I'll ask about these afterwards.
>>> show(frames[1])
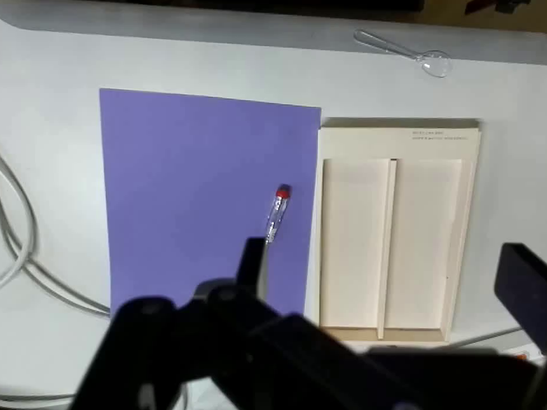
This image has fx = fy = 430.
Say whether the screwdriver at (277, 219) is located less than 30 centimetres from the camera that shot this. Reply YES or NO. NO
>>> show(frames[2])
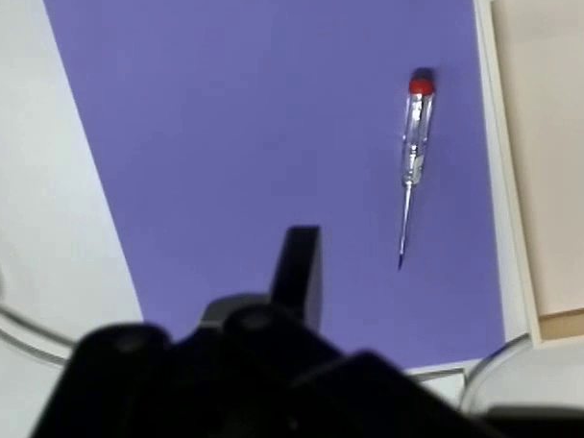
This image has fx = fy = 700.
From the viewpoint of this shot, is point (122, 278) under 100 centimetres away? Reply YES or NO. YES
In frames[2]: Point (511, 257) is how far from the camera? The depth is 48.9 centimetres.
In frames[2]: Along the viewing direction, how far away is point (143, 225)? About 50.2 centimetres from the camera.
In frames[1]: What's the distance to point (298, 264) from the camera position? It's about 56.3 centimetres away.
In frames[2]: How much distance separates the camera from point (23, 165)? 49.1 centimetres.
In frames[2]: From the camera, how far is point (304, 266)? About 13.8 centimetres.
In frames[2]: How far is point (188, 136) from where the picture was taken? The depth is 47.2 centimetres.
